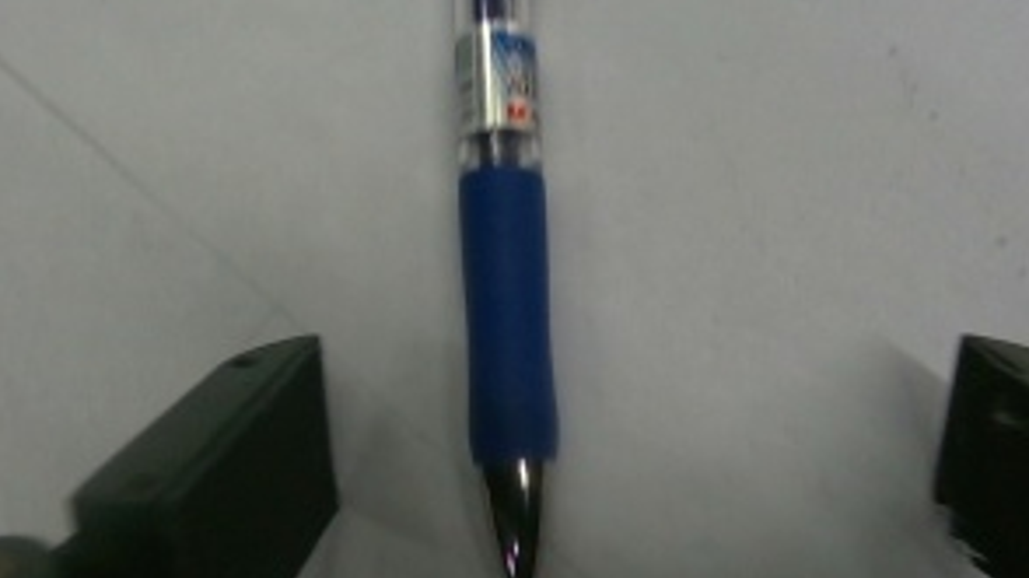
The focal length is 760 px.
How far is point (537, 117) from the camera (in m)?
0.11
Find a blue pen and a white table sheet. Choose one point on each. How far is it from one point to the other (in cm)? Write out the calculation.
Blue pen: pixel (505, 274), depth ≈ 10.0 cm
White table sheet: pixel (915, 124), depth ≈ 11.1 cm
Difference across the image ≈ 6.3 cm
Depth difference = 11.1 - 10.0 = 1.1 cm
Distance = √(difference across the image² + depth difference²) = √(6.3² + 1.1²) = 6.4 cm
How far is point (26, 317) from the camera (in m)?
0.11
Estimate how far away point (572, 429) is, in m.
0.10
